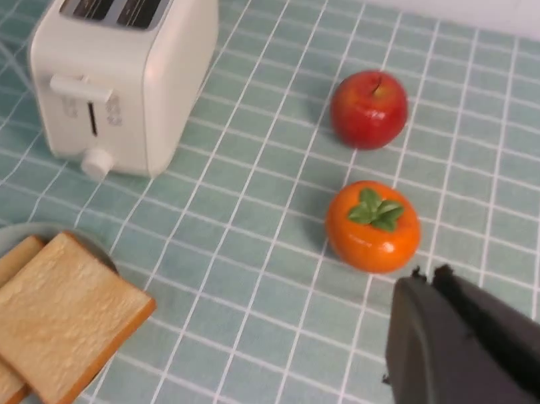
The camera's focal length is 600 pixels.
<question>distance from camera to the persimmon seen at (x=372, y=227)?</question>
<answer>approximately 54 centimeters</answer>
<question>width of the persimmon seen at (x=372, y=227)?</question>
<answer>approximately 8 centimeters</answer>
